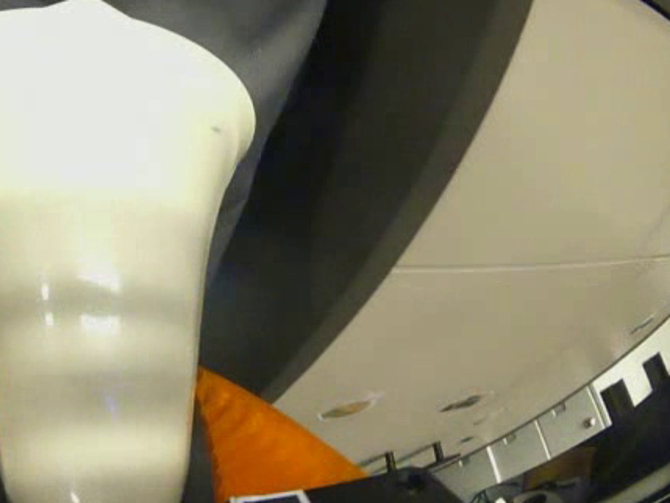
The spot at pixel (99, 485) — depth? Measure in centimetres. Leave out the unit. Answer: 8.0
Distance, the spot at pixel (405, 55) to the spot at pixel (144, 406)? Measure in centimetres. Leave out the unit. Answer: 16.4
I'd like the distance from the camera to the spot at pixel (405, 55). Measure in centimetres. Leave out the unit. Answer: 18.5
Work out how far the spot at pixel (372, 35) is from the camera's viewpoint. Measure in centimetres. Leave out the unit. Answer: 19.2
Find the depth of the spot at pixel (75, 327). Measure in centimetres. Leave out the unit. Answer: 8.5
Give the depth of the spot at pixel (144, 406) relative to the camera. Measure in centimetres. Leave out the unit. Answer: 9.1
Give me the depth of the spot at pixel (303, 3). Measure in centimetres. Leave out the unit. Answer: 17.3
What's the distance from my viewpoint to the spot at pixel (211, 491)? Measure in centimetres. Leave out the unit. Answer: 9.0
